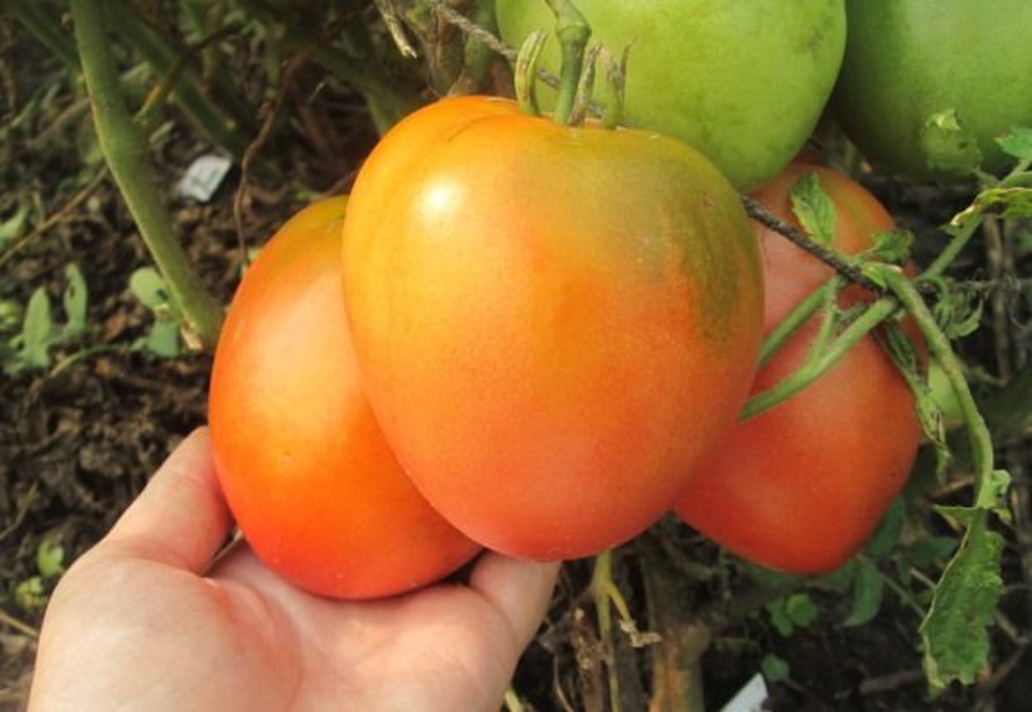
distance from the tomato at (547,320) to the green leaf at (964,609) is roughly 123mm
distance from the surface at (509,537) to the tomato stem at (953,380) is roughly 105mm
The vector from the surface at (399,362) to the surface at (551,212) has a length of 45mm.
